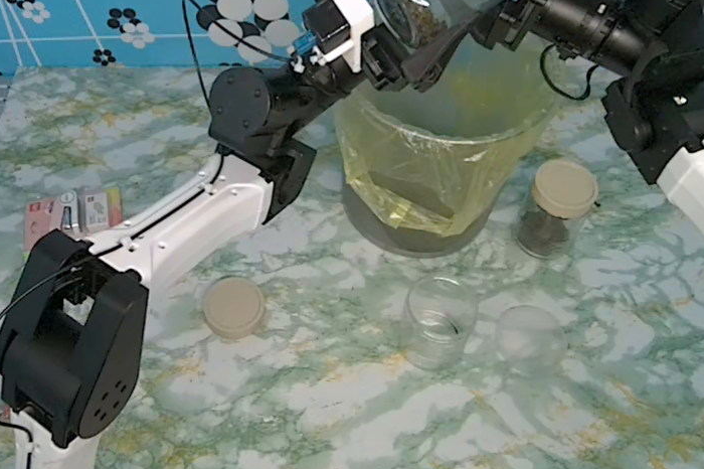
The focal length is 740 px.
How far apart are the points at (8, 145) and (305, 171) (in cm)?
64.4
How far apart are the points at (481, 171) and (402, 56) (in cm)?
22.1
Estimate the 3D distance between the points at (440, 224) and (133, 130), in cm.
51.9
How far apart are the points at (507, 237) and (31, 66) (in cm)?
81.4
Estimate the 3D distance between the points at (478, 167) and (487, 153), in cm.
2.1
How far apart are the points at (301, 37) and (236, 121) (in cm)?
8.9
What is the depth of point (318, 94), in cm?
64.8
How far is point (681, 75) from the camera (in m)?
0.577
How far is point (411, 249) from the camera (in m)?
1.017
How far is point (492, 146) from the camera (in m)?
0.792
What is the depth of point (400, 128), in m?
0.800
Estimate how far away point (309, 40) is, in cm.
56.0
